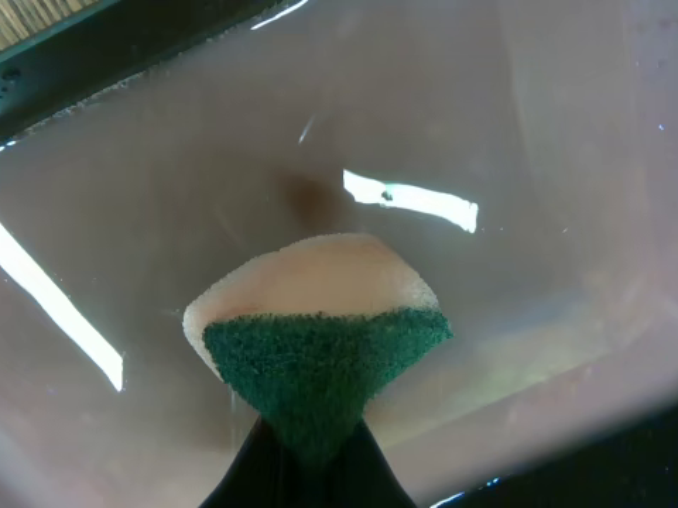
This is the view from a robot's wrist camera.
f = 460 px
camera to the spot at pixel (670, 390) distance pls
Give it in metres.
0.168

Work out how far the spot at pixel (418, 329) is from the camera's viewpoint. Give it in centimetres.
8.6

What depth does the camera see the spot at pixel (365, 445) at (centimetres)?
7.1

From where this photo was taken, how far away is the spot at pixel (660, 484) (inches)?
6.1

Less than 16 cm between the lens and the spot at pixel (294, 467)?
yes

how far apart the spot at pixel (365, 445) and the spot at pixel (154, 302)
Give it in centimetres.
7.9

